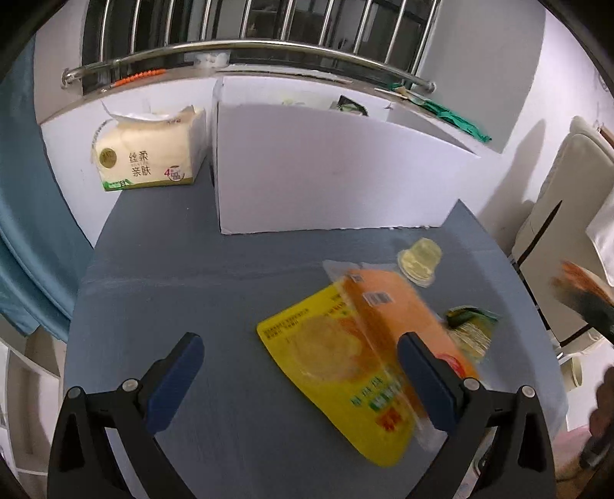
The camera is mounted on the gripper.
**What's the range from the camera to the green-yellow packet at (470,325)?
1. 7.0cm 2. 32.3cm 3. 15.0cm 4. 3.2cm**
3

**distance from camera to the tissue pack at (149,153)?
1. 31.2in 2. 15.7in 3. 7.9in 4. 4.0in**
3

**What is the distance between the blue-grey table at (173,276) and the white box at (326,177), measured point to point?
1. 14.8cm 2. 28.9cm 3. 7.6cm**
1

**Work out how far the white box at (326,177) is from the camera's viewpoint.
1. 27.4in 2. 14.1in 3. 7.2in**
3

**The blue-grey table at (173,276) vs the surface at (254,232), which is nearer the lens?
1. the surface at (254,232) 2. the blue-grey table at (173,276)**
2

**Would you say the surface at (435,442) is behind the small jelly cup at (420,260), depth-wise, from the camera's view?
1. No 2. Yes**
1

